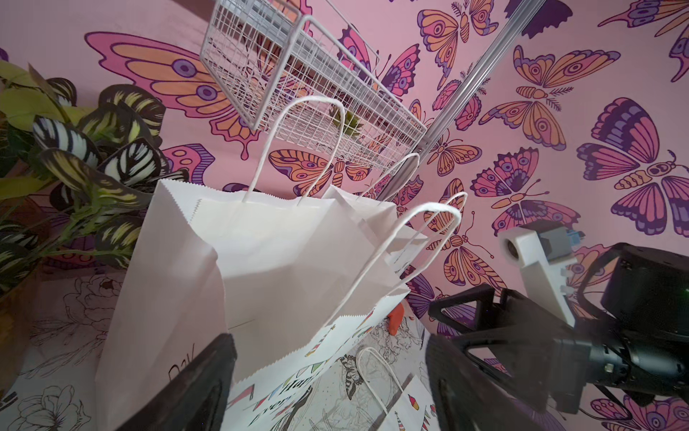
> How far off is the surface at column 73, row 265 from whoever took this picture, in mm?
Seen from the camera, the surface at column 73, row 265 lies at a depth of 341 mm.
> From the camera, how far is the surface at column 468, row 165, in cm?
Seen from the camera, the surface at column 468, row 165 lies at a depth of 69.7 cm.
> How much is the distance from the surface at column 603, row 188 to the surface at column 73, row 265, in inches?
Going straight from the surface at column 603, row 188 to the surface at column 73, row 265 covers 38.8 in.
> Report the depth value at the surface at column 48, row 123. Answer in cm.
The distance between the lens and the surface at column 48, row 123 is 14.9 cm.
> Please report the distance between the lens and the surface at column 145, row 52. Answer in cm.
Relative to the camera, the surface at column 145, row 52 sits at a depth of 26.5 cm.
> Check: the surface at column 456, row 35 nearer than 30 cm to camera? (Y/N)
N
